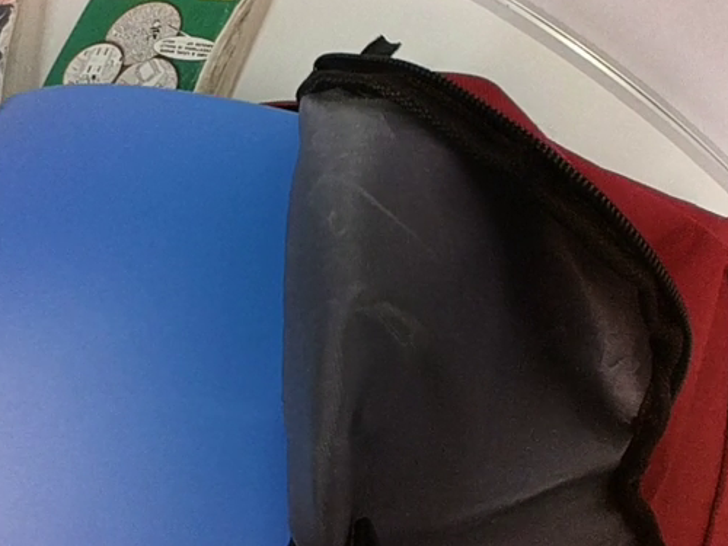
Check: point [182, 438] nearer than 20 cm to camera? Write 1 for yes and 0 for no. 1
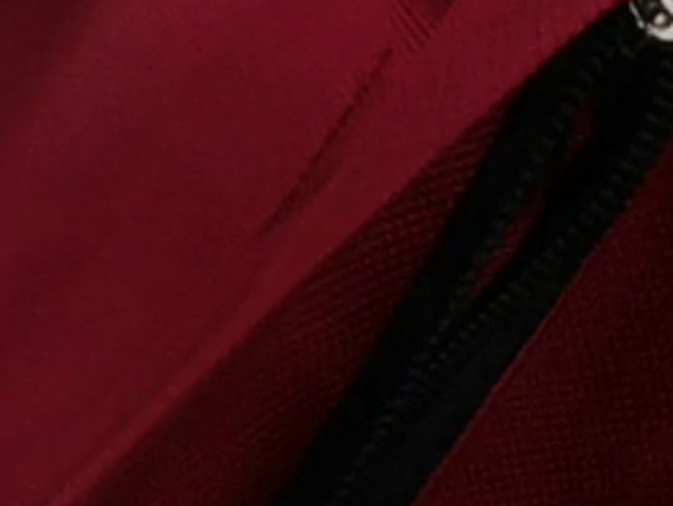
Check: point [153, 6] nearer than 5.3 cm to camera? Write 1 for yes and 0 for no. 0
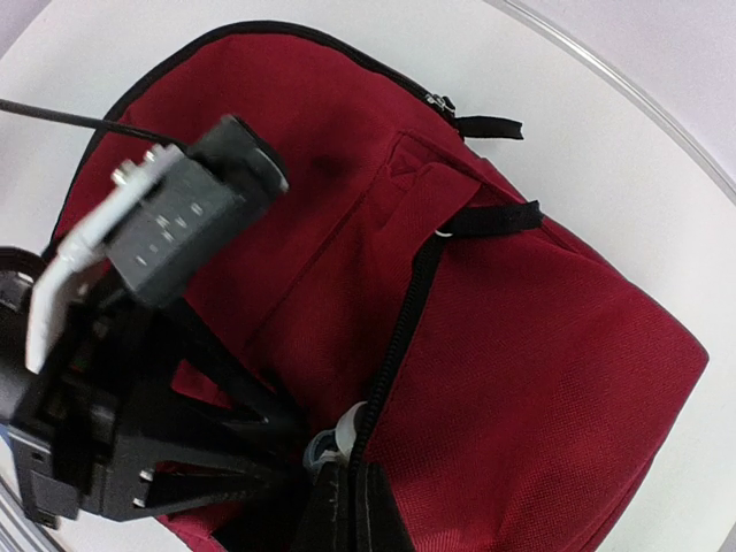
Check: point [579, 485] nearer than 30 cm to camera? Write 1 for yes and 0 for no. 1
